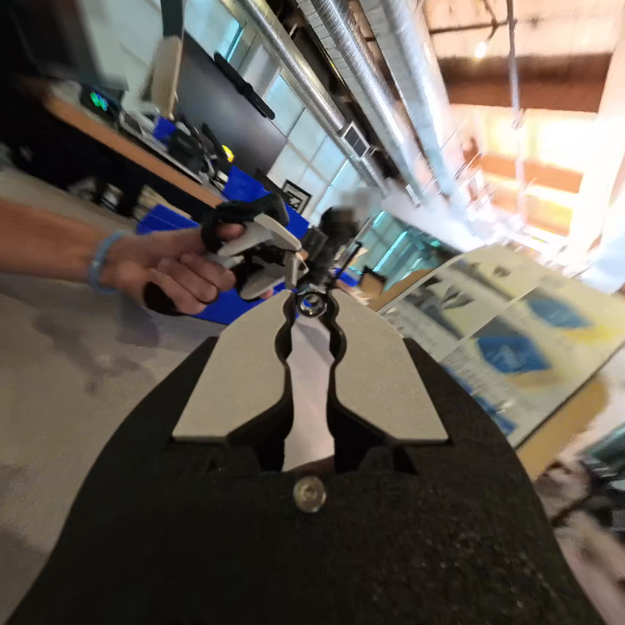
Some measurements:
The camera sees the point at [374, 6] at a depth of 90 in.
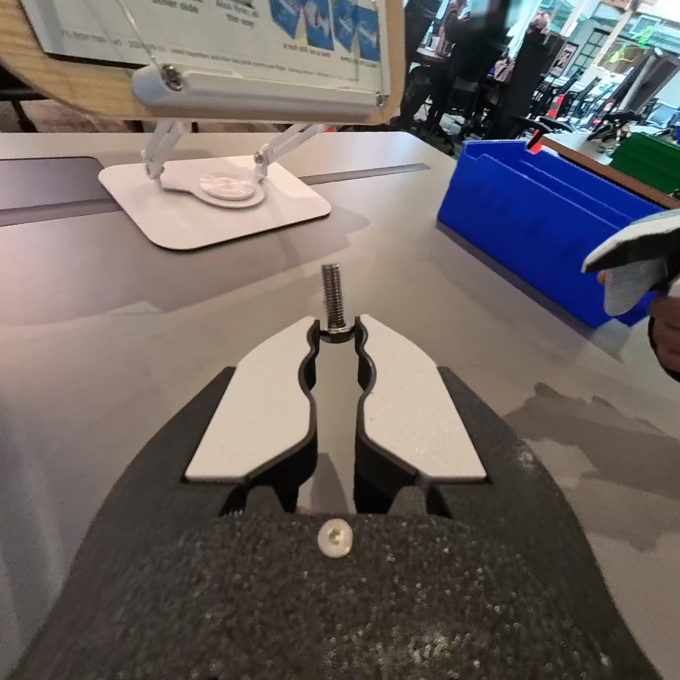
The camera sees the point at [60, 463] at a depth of 6 in.
